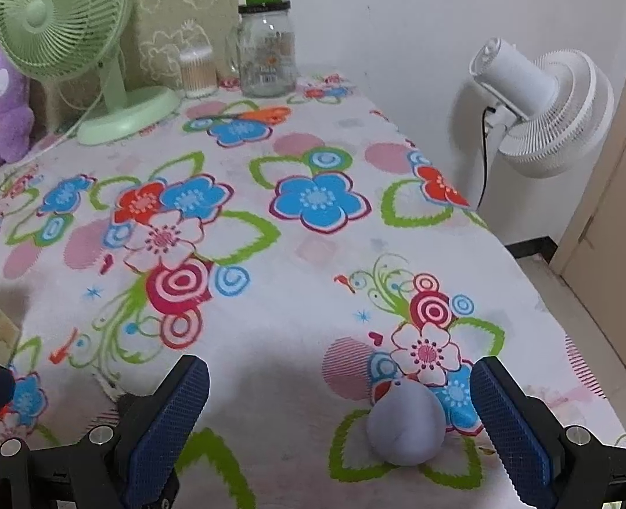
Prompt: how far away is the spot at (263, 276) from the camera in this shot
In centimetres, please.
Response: ~23 centimetres

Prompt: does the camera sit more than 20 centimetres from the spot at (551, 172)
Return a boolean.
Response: True

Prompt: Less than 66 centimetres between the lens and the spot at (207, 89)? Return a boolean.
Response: True

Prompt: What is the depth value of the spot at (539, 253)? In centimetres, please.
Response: ~121 centimetres

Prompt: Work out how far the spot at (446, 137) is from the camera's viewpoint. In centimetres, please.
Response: ~75 centimetres

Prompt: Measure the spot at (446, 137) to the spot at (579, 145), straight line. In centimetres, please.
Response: ~34 centimetres

